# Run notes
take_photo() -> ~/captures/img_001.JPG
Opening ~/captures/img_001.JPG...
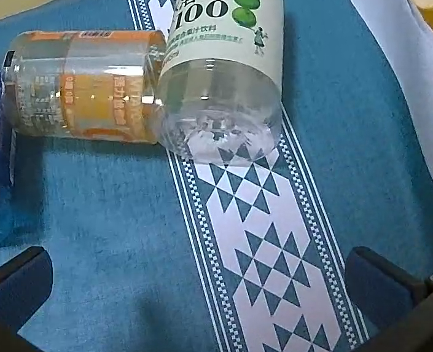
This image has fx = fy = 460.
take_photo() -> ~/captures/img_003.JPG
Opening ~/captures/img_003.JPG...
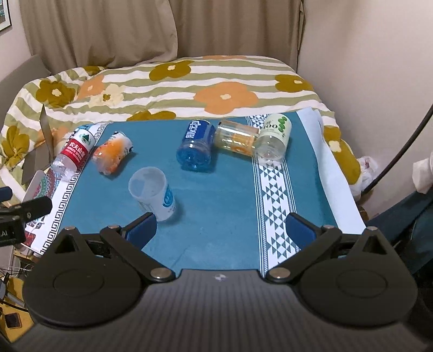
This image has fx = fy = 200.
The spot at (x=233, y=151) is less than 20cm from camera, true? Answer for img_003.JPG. no
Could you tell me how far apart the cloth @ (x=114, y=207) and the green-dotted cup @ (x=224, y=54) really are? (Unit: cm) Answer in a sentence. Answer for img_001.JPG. The estimated distance from the green-dotted cup @ (x=224, y=54) to the cloth @ (x=114, y=207) is 10.0cm.
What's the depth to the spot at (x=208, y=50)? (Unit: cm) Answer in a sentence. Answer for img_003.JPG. The spot at (x=208, y=50) lies at roughly 127.0cm from the camera.
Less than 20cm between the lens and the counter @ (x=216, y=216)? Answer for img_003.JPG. no
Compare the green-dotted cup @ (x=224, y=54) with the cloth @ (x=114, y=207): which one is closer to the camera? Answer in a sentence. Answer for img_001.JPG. Of the two, the green-dotted cup @ (x=224, y=54) and the cloth @ (x=114, y=207), the one nearest the camera is the green-dotted cup.
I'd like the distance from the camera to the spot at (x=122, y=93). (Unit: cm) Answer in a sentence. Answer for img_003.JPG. From where the picture was taken, the spot at (x=122, y=93) is about 97.7cm away.
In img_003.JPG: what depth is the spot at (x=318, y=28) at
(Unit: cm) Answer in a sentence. The range from the camera to the spot at (x=318, y=28) is 83.8cm.
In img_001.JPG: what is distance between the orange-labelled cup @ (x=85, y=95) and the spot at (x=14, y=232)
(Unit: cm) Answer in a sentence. In the real scene, the orange-labelled cup @ (x=85, y=95) and the spot at (x=14, y=232) are separated by 9.0cm, point to point.
